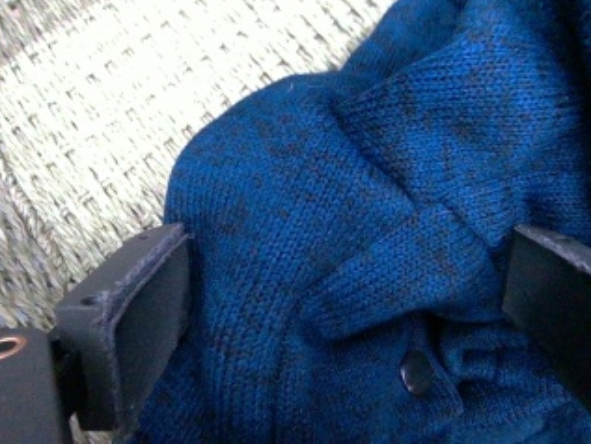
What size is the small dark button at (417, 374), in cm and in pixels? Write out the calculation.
Actual size ≈ 1.0 cm
Edge pixels: (417, 351), (417, 394)
Size in pixels = 394 - 351 = 43 px
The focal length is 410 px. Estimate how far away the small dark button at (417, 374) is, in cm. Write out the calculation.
Depth = focal length × actual size / size in pixels = 410 × 1.0 / 43 = 9.5 cm
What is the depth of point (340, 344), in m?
0.092
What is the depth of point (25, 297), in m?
0.145
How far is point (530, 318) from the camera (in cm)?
8.7
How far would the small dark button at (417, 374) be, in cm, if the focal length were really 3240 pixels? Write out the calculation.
Depth = focal length × actual size / size in pixels = 3240 × 1.0 / 43 = 75.3 cm
